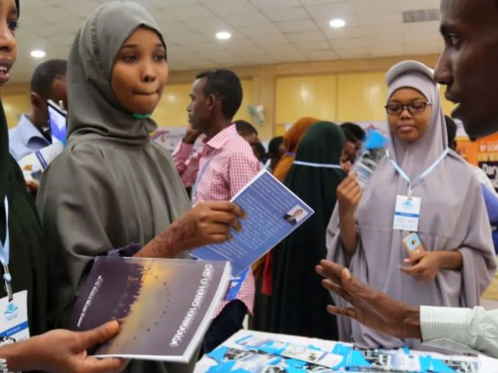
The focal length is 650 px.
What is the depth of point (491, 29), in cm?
77.5
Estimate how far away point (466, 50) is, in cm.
79.7
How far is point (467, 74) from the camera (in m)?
0.80
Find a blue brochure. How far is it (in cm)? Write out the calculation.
Pixel: (259, 223)
Edges: (221, 261), (290, 190)
Span in the image = √((290 - 221)² + (261 - 190)²) = 99 px
Physical span ≈ 18.1 cm
Depth = focal length · physical span / span in the image = 650 · 18.1 / 99 = 118.8 cm
